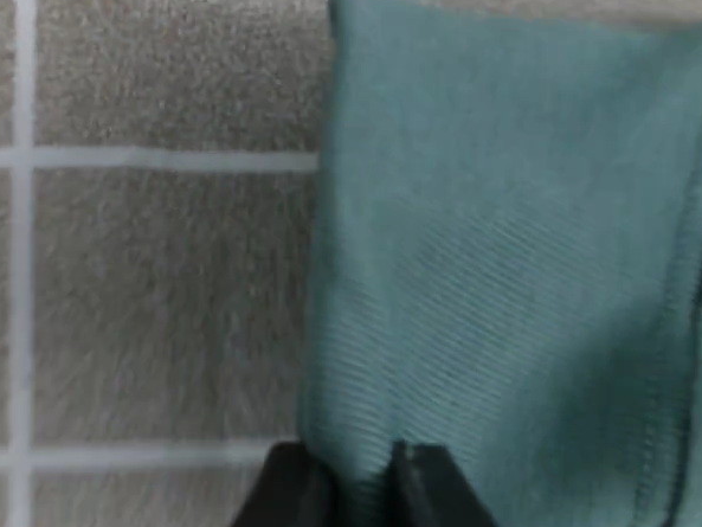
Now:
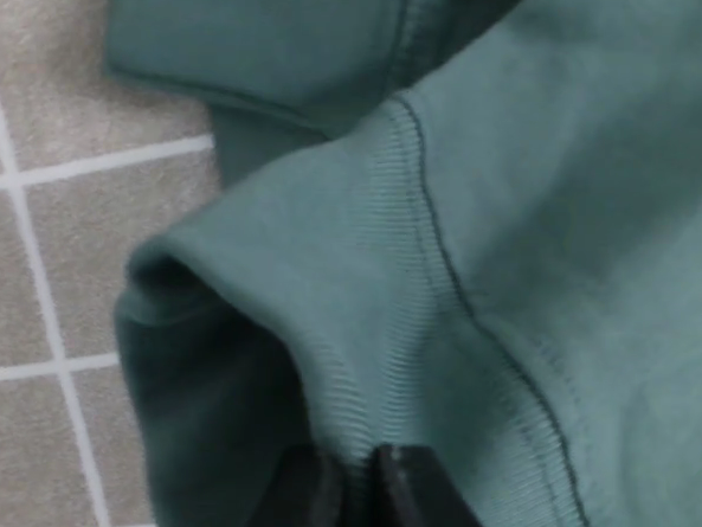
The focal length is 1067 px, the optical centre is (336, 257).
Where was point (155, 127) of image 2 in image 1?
out of view
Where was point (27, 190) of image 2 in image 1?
out of view
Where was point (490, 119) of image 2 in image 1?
out of view
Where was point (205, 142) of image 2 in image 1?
out of view
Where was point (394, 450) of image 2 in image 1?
on the gripper
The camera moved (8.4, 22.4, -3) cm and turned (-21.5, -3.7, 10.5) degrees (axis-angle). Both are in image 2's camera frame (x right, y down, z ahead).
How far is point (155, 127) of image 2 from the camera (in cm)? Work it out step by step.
Same point in image 1: out of view, so can't triangulate
Depth ~ 20.8 cm
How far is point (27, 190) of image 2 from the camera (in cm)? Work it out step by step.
Same point in image 1: out of view, so can't triangulate
Depth ~ 21.1 cm
